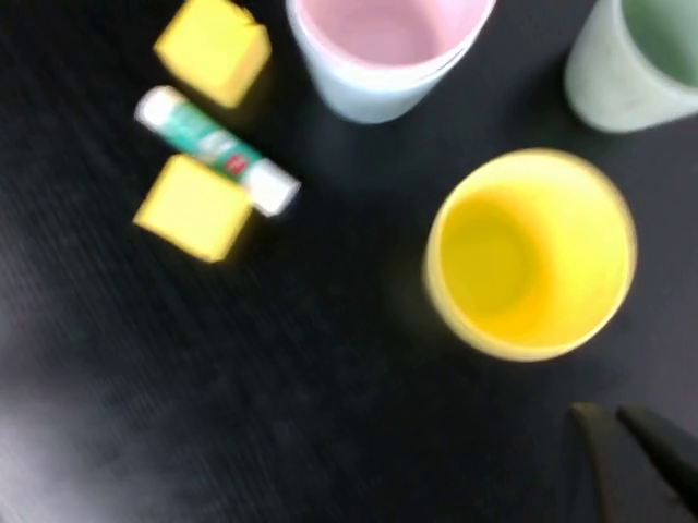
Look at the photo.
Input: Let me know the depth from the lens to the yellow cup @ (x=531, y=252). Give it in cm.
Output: 34cm
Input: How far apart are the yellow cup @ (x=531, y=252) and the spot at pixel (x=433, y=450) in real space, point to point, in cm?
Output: 12cm
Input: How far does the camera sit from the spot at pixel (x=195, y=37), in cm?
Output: 31cm
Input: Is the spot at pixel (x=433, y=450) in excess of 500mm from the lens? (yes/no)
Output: no
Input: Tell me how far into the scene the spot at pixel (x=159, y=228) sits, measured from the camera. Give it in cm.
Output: 31cm
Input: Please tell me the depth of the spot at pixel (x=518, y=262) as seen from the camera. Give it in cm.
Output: 34cm
